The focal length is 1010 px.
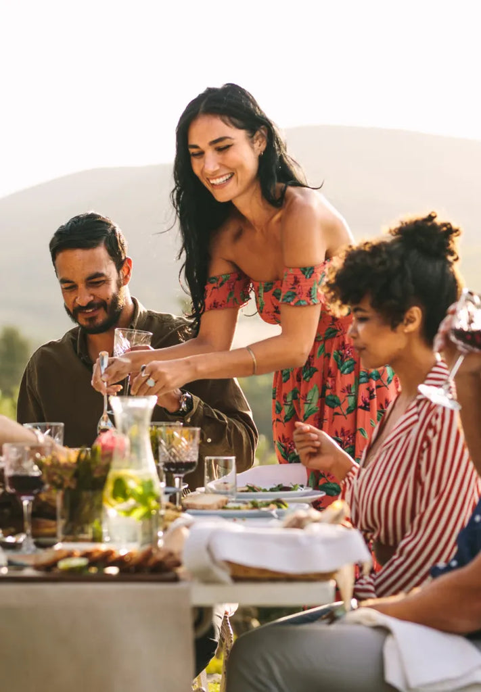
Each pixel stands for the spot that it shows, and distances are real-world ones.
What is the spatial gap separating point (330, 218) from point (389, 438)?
4.38ft

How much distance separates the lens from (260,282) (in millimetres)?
3775

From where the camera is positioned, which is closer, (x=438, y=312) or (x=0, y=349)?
(x=438, y=312)

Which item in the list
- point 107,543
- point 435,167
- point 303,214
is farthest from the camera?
point 435,167

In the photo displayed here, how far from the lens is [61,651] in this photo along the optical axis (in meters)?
1.72

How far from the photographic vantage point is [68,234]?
4.12 meters

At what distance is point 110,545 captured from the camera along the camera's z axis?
6.74ft

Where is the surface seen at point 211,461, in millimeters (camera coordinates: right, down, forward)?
(-84, 335, 2900)

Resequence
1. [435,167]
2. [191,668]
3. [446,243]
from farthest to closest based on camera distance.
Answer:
1. [435,167]
2. [446,243]
3. [191,668]

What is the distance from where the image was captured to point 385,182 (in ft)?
71.5

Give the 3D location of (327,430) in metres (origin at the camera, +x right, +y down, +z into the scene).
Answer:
(0.31, 0.30, 3.61)

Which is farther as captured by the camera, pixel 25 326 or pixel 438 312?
pixel 25 326

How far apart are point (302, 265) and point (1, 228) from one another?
19.2 metres

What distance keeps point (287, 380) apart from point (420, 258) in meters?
1.41

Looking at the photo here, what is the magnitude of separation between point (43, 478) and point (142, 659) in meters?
0.49

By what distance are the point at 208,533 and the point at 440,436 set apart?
726 millimetres

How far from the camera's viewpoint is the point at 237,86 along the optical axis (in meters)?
3.62

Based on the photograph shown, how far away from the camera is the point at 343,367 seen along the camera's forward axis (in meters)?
3.62

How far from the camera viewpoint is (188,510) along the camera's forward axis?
2484 mm

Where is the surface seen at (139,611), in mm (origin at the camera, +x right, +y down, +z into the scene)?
(-171, 452, 1706)

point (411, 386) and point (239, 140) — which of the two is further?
point (239, 140)

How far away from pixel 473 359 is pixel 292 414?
5.29 feet

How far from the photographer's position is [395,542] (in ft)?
7.97
